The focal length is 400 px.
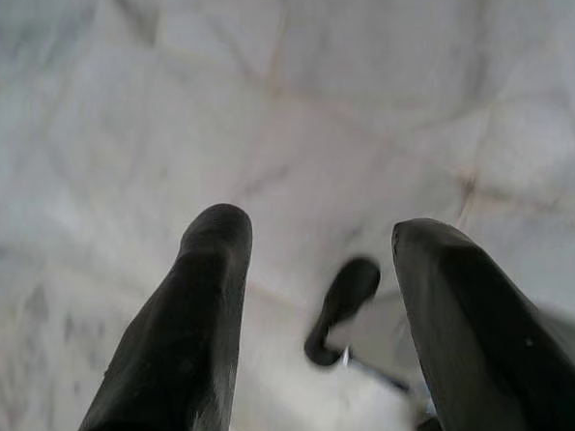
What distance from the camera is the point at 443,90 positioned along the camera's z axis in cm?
66.4

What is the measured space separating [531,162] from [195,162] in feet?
1.903

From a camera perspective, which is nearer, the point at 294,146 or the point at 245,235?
the point at 245,235

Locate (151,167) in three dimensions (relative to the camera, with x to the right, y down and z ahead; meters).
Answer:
(-0.223, -0.078, 0.646)

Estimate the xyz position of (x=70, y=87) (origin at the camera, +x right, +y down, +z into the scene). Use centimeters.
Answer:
(-35.4, -20.9, 63.9)

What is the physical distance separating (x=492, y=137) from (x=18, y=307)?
838 mm

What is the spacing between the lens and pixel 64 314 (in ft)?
2.104

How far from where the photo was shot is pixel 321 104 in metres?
0.654

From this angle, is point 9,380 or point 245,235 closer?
point 245,235

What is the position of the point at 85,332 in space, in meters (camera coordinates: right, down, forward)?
(-0.329, 0.191, 0.644)

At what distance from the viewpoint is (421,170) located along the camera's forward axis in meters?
0.662

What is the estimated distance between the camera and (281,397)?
649 mm

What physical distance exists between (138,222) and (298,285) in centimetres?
28.1

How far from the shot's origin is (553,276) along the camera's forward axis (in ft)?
2.234

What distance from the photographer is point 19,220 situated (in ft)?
2.086

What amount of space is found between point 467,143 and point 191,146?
1.533 feet

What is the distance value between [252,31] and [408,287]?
64.7 cm

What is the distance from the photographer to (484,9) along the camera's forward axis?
2.194 ft

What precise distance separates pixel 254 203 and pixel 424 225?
56.2 centimetres

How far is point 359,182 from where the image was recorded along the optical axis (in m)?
0.656

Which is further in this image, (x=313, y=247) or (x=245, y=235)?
(x=313, y=247)
